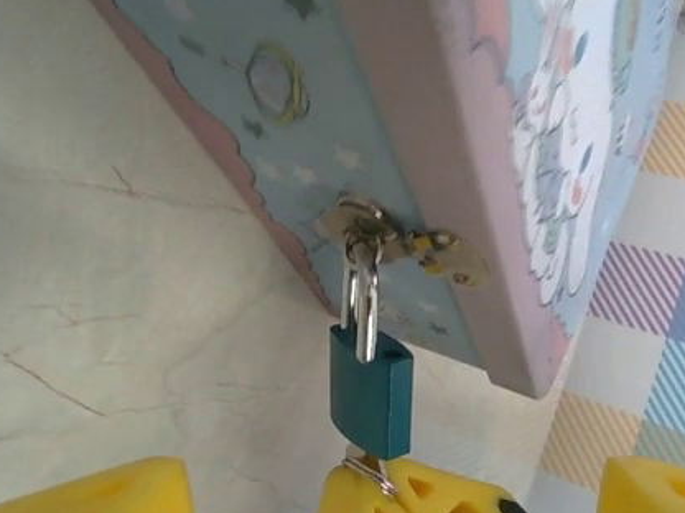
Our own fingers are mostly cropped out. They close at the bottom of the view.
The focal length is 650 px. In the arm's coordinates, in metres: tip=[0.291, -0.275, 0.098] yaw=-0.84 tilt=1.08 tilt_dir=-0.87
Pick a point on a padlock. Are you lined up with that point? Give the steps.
Padlock: at (369, 395)
Going straight down, the gripper lands at: (40, 341)
Error right in the picture ≈ 0.037 m
Error up in the picture ≈ -0.021 m
Picture right, in the arm's axes = (cos(yaw), sin(yaw)) = (cos(-0.84), sin(-0.84)) = (0.667, -0.745)
Picture up, in the arm's axes = (-sin(yaw), cos(yaw)) = (0.745, 0.667)
Move = error right * picture right + error up * picture up = 0.037 * (0.667, -0.745) + (-0.021) * (0.745, 0.667) = (0.009, -0.042) m
Goal = tip + move = (0.291, -0.275) + (0.009, -0.042) = (0.300, -0.317) m
Distance to move = sqrt(0.009^2 + (-0.042)^2) = 0.043 m
Lined up (within 0.02 m)? 0.043 >= 0.02, so no
